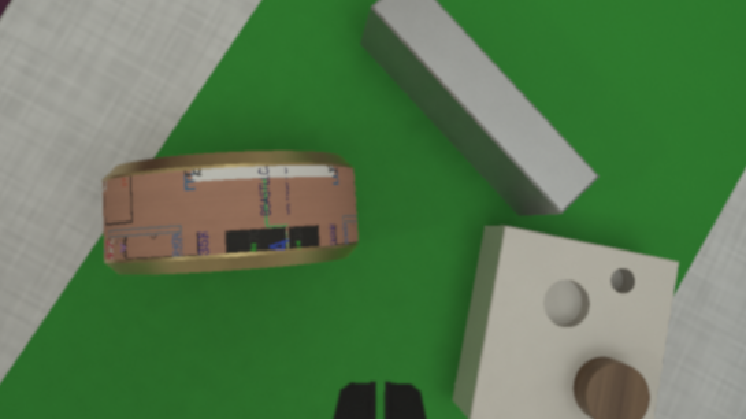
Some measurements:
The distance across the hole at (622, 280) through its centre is 0.9 cm.
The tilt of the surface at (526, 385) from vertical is 90°.
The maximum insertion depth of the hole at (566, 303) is 0.8 cm.
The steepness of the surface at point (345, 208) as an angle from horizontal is 66°.
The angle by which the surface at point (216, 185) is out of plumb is 89°.
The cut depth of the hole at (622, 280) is 1.1 cm.
